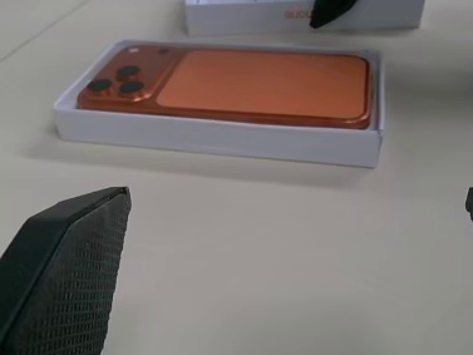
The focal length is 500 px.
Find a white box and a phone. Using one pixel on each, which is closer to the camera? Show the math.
White box: pixel (305, 144), depth ≈ 24.4 cm
Phone: pixel (285, 88), depth ≈ 27.0 cm
Depths: 24.4 < 27.0
Answer: white box
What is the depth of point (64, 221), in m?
0.075
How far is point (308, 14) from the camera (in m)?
0.375
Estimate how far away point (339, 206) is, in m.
0.222
